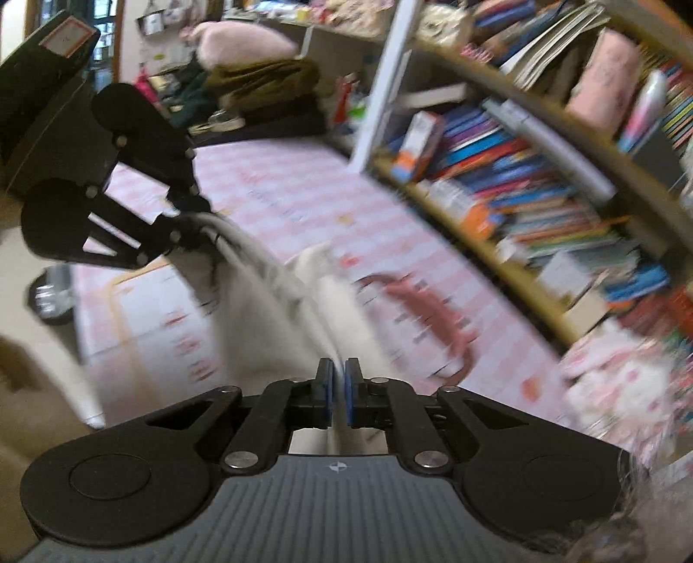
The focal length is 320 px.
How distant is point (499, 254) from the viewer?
1.742ft

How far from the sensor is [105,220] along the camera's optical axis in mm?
145

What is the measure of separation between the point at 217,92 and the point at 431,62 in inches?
19.74

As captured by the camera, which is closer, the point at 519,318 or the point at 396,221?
the point at 519,318

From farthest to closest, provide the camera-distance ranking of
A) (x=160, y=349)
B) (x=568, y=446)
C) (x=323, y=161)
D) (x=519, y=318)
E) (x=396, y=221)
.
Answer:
(x=323, y=161) > (x=396, y=221) > (x=519, y=318) > (x=160, y=349) > (x=568, y=446)

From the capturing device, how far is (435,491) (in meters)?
0.047

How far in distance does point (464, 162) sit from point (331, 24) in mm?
450

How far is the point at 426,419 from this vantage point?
0.071 metres

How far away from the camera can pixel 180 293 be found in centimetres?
37.2

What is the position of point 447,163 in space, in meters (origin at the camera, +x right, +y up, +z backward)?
(0.233, 0.262, -0.606)

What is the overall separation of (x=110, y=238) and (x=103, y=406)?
0.711 feet

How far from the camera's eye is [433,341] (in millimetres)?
414

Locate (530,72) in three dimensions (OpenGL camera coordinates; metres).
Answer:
(0.282, 0.313, -0.323)

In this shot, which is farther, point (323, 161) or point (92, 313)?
point (323, 161)

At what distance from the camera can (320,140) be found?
0.782 m

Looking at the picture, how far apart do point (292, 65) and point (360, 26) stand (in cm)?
17.9

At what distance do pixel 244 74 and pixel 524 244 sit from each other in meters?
0.715

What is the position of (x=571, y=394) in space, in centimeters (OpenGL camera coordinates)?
(35.2, -15.7, -36.8)

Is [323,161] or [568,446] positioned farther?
[323,161]

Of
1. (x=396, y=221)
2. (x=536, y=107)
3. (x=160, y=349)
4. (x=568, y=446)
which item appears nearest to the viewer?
(x=568, y=446)

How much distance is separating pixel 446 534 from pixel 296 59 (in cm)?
80.6

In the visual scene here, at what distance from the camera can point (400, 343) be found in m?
0.399

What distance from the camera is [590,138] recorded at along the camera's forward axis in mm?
325
